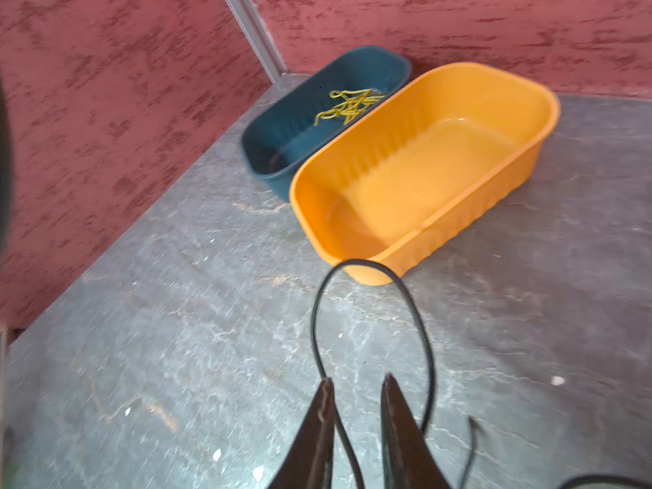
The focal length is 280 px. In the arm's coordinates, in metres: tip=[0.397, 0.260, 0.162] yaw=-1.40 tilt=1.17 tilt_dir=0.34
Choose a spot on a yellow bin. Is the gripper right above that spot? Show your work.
Yellow bin: at (391, 189)
Going straight down, the gripper lands at: (424, 434)
Error right in the image ≈ 0.002 m
Error up in the image ≈ 0.231 m
Image right, in the arm's axes = (cos(yaw), sin(yaw)) = (cos(-1.40), sin(-1.40)) = (0.170, -0.985)
Image up, in the arm's axes = (-sin(yaw), cos(yaw)) = (0.985, 0.170)
Move = error right * image right + error up * image up = 0.002 * (0.170, -0.985) + 0.231 * (0.985, 0.170) = (0.228, 0.037) m
Goal = tip + move = (0.397, 0.260) + (0.228, 0.037) = (0.625, 0.297) m
Length of the move = sqrt(0.228^2 + 0.037^2) = 0.231 m
Lined up (within 0.02 m)? 0.231 >= 0.02, so no
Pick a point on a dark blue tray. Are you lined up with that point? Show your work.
Dark blue tray: at (283, 138)
Going straight down, the gripper lands at: (424, 434)
Error right in the image ≈ -0.160 m
Error up in the image ≈ 0.386 m
Image right, in the arm's axes = (cos(yaw), sin(yaw)) = (cos(-1.40), sin(-1.40)) = (0.170, -0.985)
Image up, in the arm's axes = (-sin(yaw), cos(yaw)) = (0.985, 0.170)
Move = error right * image right + error up * image up = -0.160 * (0.170, -0.985) + 0.386 * (0.985, 0.170) = (0.353, 0.223) m
Goal = tip + move = (0.397, 0.260) + (0.353, 0.223) = (0.750, 0.483) m
Length of the move = sqrt(0.353^2 + 0.223^2) = 0.418 m
Lined up (within 0.02 m)? 0.418 >= 0.02, so no
